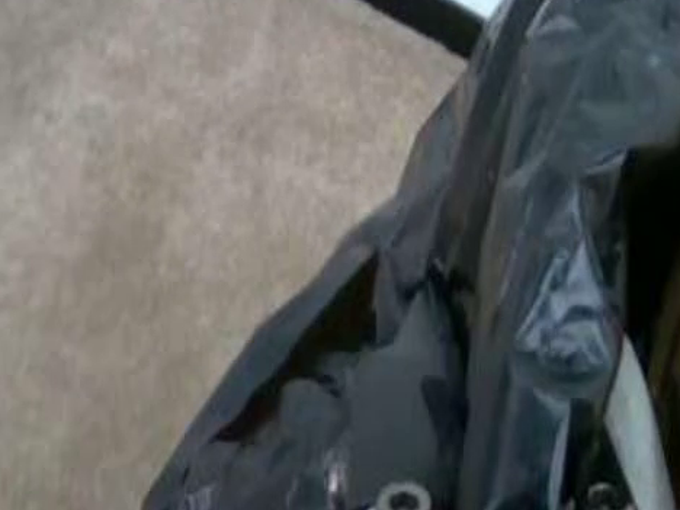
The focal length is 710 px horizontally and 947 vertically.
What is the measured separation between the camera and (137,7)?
0.849 metres

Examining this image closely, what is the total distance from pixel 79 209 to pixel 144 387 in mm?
156

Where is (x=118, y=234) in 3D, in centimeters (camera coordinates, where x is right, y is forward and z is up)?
(-20.3, 68.4, 1.3)

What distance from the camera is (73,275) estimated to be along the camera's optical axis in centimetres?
65.0

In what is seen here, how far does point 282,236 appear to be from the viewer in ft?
2.425

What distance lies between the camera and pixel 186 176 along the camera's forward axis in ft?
2.433

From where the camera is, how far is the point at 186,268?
2.250 ft

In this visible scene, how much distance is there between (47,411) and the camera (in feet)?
1.905

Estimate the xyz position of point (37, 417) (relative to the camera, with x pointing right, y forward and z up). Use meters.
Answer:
(-0.238, 0.577, -0.098)

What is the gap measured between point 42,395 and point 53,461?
0.045m

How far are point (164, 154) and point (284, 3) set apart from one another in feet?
0.866

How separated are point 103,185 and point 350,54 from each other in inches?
13.65

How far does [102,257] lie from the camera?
0.667 metres

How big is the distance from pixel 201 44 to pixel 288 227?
0.216 meters

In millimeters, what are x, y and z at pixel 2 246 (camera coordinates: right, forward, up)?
(-291, 646, 4)

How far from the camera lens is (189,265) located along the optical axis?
2.262ft

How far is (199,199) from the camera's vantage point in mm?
734

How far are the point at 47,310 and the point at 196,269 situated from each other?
13.3 cm
